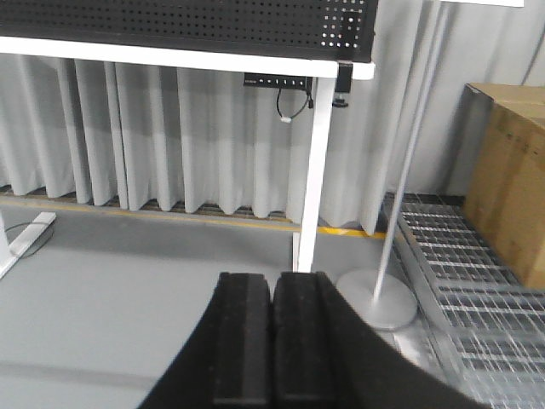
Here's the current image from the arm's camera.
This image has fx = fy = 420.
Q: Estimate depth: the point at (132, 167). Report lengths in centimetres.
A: about 173.9 centimetres
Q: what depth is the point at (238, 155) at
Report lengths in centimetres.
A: about 176.6 centimetres
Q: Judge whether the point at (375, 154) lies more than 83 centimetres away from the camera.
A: yes
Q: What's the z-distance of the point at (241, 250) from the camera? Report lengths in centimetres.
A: about 168.6 centimetres
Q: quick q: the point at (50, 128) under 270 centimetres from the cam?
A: yes
